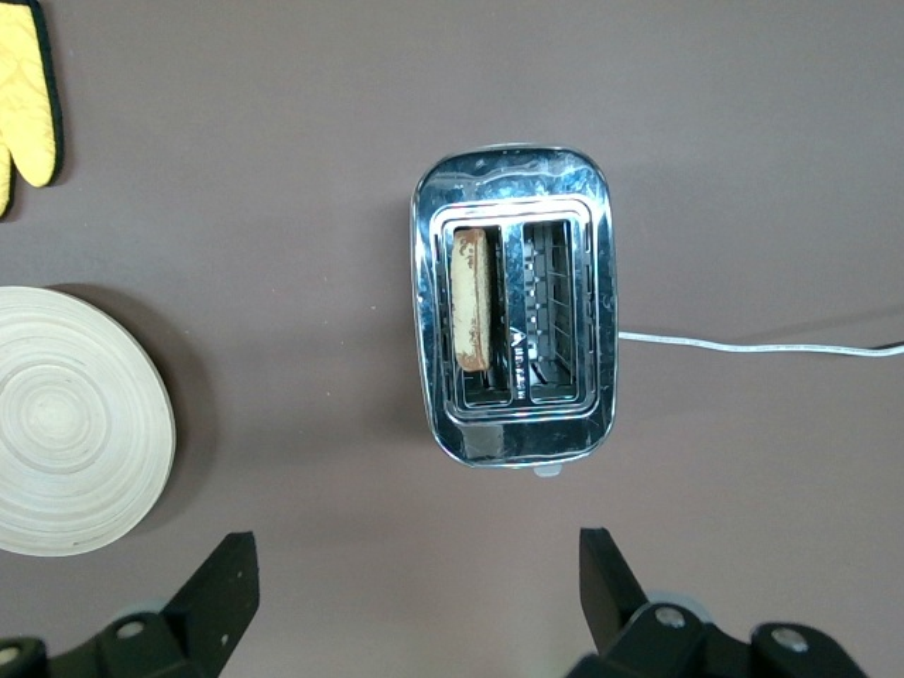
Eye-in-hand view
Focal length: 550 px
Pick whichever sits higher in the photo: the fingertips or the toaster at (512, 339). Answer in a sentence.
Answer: The toaster at (512, 339) is higher in the photo.
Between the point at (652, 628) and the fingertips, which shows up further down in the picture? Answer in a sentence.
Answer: In the picture, the point at (652, 628) appears further down.
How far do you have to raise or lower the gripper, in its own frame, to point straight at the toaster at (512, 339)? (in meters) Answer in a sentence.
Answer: In the end effector's frame, the vertical correction needed to align with the toaster at (512, 339) is 0.031 meters up.
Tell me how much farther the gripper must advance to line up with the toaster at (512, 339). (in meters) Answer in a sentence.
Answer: The axial distance from the jaws to the toaster at (512, 339) is 0.260 meters.
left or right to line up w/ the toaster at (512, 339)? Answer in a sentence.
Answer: In this image, the toaster at (512, 339) sits on the gripper's right.
